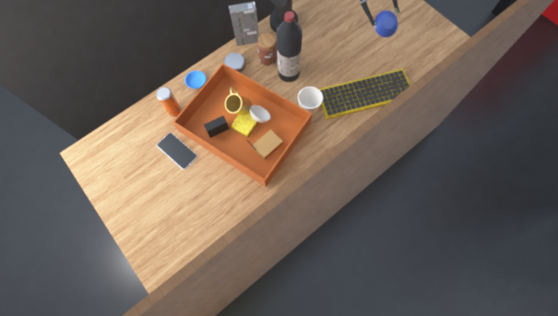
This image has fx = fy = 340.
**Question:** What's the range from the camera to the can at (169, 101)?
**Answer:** 4.0 feet

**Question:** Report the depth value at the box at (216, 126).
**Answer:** 4.0 feet

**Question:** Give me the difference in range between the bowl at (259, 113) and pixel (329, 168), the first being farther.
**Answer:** 1.8 feet

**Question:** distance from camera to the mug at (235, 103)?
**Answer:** 4.2 feet

